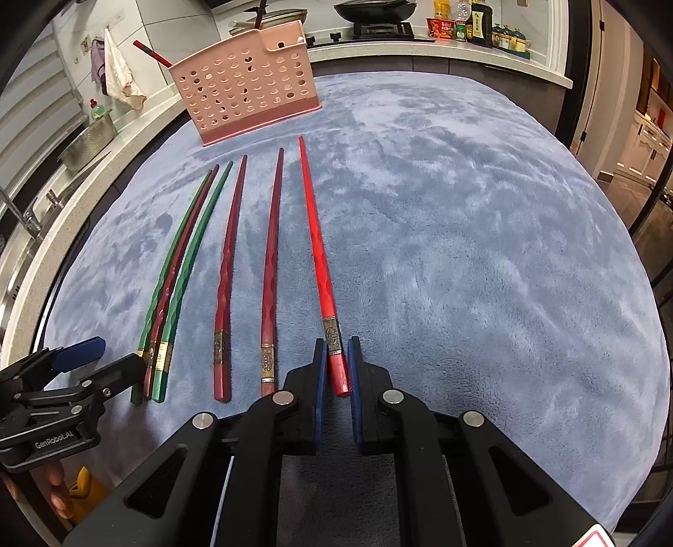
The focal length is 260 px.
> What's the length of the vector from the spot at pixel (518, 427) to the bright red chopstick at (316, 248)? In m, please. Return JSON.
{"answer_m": 0.149}
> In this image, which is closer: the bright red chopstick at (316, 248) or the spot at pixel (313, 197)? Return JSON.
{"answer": "bright red chopstick at (316, 248)"}
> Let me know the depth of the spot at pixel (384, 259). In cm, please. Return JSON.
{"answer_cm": 14.8}
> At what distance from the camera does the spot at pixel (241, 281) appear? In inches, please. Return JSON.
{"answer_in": 6.3}
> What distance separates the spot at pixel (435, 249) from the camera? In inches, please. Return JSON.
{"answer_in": 5.7}
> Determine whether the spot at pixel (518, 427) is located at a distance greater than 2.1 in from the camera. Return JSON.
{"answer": true}
